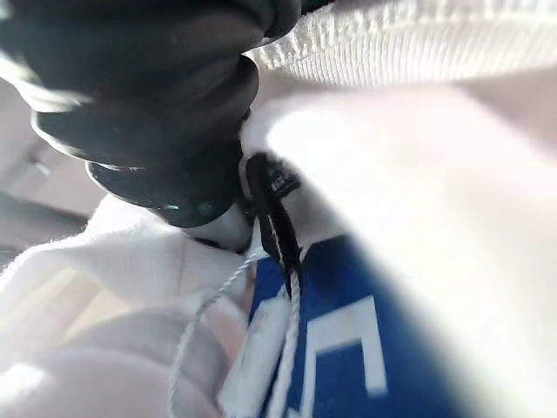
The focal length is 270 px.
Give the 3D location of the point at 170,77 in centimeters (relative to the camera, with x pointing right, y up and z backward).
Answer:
(-1.8, 2.7, -5.1)

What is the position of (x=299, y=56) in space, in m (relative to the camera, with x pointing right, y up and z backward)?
(0.009, 0.044, -0.072)

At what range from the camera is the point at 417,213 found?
0.062 meters

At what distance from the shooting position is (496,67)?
2.45 inches

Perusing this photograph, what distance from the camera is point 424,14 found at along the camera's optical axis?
62 millimetres

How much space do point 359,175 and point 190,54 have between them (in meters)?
0.046

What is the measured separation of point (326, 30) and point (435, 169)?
0.139ft

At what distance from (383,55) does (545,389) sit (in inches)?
3.50

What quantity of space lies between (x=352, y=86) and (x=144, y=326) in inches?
3.44

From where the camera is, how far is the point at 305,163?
0.074 metres

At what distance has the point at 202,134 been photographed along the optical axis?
6.3 cm

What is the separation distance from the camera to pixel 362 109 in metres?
0.073

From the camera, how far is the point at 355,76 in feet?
0.242

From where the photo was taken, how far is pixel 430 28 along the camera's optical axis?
6.1cm

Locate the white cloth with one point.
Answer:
(417, 35)

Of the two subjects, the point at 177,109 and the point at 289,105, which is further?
the point at 289,105
